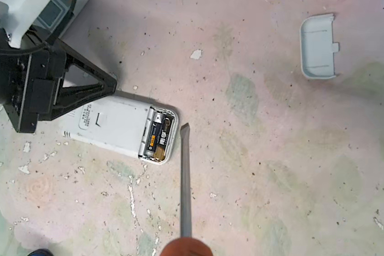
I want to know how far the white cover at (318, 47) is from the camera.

Roughly 0.295m.

